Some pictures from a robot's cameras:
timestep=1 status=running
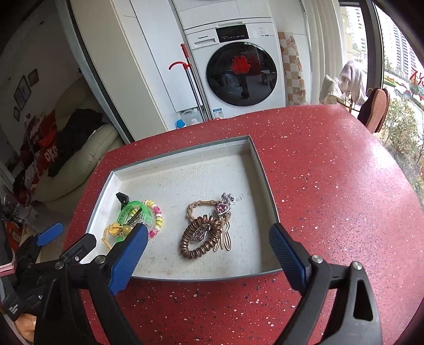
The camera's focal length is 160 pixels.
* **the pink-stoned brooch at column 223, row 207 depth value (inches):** 8.0
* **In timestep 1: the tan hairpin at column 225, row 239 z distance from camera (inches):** 7.4
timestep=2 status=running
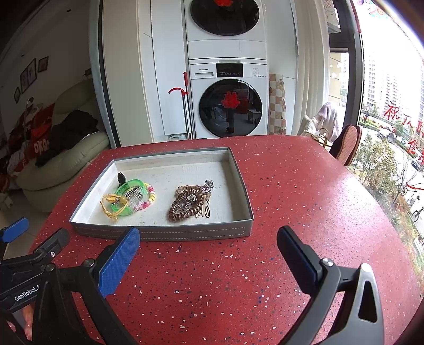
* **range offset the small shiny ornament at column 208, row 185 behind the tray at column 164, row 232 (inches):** 3.3
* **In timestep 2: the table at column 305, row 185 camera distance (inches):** 11.3
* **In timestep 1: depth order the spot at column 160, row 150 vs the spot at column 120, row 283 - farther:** spot at column 160, row 150
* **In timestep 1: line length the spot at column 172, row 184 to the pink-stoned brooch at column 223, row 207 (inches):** 4.5
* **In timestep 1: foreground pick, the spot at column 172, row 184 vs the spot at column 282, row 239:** spot at column 282, row 239
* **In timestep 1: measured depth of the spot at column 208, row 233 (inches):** 7.5
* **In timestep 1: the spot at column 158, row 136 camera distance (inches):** 16.8
